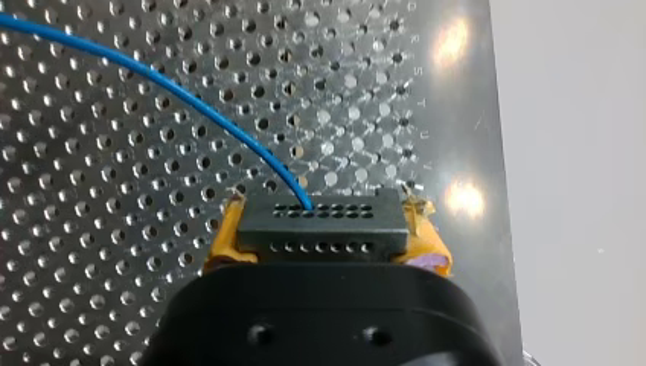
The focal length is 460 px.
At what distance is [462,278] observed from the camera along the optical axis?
315 mm

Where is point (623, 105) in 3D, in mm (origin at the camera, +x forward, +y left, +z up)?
(316, -206, 62)

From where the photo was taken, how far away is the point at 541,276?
322 mm

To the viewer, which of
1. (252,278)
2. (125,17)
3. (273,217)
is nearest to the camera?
(252,278)

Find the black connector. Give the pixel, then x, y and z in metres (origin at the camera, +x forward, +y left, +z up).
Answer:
(319,221), at (0.113, 0.001, -0.006)

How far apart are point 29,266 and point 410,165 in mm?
259

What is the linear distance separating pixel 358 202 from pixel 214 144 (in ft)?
0.672

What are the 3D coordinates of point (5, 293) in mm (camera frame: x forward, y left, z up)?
(302, 210, -64)

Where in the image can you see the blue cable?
(175,87)

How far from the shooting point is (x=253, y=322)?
2.95 inches

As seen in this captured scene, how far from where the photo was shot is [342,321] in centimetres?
7.5

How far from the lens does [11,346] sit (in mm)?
306

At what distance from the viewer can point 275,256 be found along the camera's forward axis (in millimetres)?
114

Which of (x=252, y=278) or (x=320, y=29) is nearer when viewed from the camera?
(x=252, y=278)

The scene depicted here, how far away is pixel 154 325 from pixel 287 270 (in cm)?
26.3

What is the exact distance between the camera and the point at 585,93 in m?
0.315

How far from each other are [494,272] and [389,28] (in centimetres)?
17.8

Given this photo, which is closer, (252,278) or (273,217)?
(252,278)

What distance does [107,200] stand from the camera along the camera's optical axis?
0.300 meters
